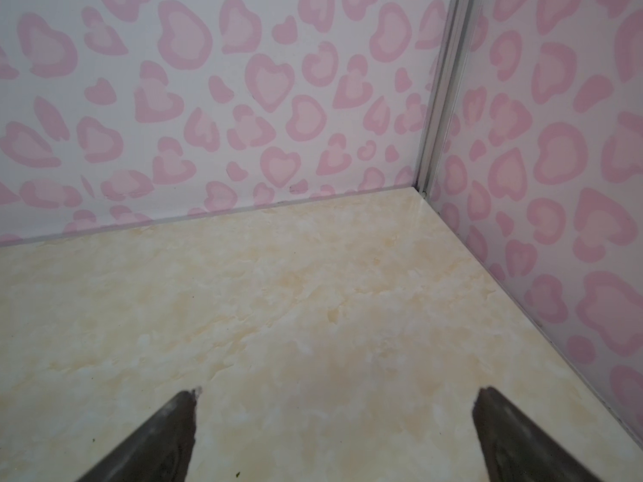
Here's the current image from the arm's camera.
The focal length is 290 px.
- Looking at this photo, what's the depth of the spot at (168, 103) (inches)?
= 17.2
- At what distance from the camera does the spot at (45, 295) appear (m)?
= 0.393
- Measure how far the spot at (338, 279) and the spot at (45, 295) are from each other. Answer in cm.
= 38.6
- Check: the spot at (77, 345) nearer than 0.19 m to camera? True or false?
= false
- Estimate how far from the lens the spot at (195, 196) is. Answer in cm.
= 53.0
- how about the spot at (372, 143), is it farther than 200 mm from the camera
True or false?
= true
